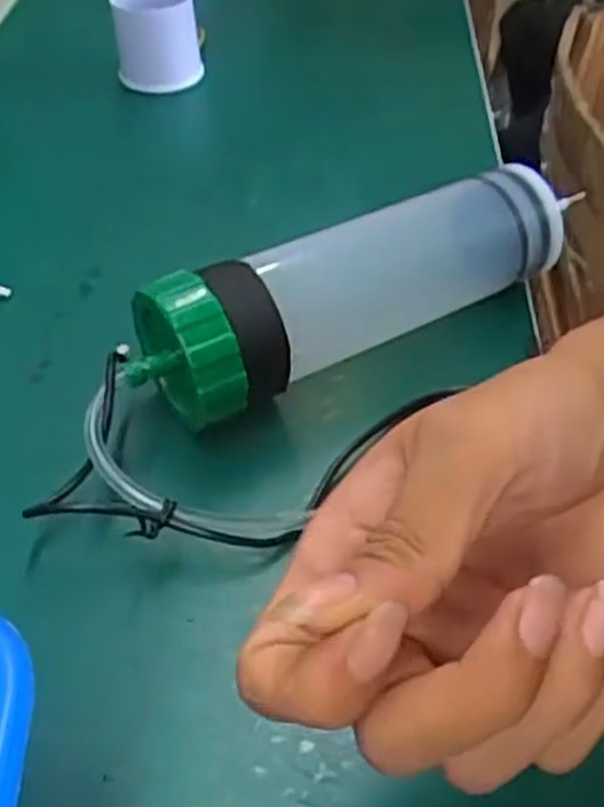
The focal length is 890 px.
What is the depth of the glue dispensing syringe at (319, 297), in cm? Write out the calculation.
Edges: (127, 378), (554, 195)
Actual size ≈ 19.9 cm
Apparent size = √((554 - 127)² + (378 - 195)²) = 465 px
Depth = focal length · actual size / apparent size = 890 · 19.9 / 465 = 38.1 cm
